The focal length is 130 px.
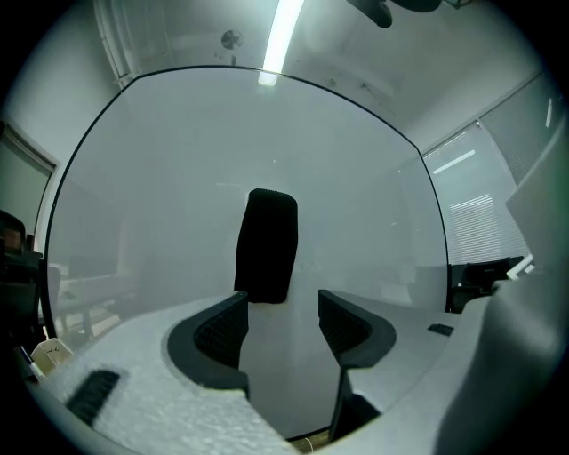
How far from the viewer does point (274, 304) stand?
134mm

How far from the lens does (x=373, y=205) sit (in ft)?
0.70

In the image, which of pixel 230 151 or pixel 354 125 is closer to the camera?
pixel 230 151

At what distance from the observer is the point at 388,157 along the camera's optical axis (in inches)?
11.17

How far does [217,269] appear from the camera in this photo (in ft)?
0.41

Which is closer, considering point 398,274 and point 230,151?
point 230,151

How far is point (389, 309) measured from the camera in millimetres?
180

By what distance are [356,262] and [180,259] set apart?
21.9 cm

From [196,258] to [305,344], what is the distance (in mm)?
161

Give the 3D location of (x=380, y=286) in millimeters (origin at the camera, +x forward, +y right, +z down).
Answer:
(182, 156, 97)

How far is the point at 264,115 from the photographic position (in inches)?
7.41

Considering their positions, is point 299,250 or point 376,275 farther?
point 376,275

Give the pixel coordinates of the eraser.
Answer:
(267, 243)

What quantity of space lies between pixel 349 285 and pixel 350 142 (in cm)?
27.4

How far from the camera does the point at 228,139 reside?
0.16m

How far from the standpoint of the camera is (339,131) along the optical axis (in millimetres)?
236

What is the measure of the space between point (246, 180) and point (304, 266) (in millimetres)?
123

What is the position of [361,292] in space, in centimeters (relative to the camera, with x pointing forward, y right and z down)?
(16.8, 11.2, 9.6)
